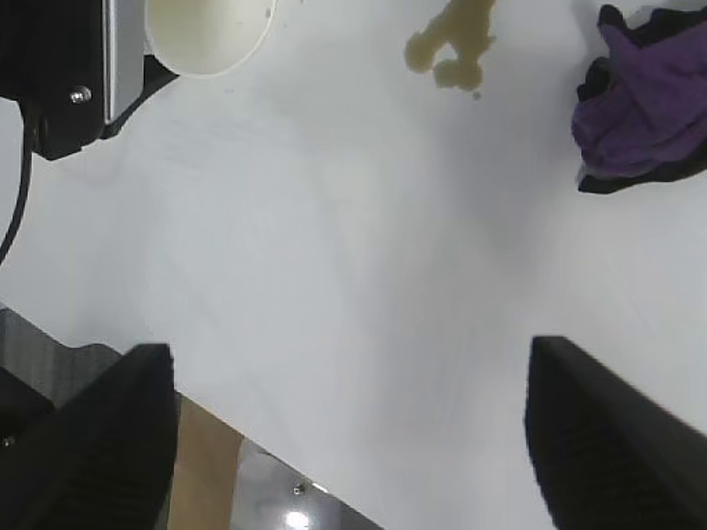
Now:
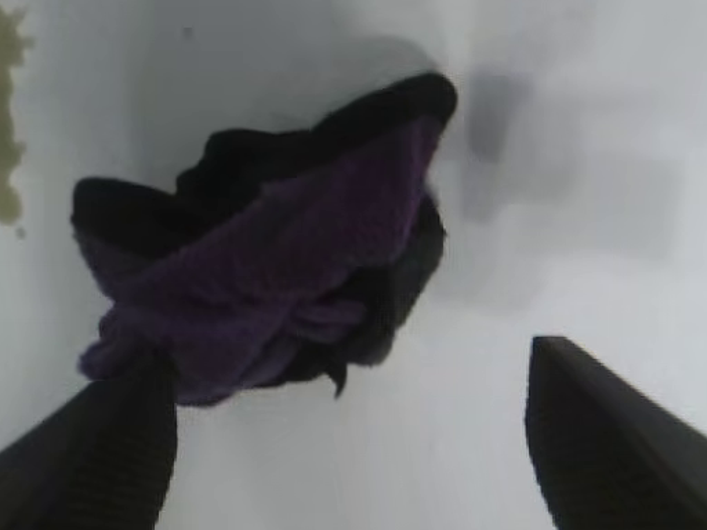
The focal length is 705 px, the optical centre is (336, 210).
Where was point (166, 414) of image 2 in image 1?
on the gripper
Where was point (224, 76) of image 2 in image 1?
out of view
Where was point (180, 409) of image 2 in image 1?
[569, 221]
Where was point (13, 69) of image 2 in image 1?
out of view
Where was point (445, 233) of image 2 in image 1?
out of view
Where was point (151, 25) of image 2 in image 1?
out of view
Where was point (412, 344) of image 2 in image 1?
out of view
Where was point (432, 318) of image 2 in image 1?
out of view
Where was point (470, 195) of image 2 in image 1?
out of view
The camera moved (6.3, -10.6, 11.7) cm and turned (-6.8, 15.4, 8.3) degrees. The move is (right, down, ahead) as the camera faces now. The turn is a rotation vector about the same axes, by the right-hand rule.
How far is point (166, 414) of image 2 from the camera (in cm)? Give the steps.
Match in image 1: it moves with the camera, so can't triangulate
Depth by eye ~ 11.5 cm
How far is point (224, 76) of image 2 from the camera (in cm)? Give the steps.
Match in image 1: out of view, so can't triangulate
Depth by eye ~ 18.9 cm
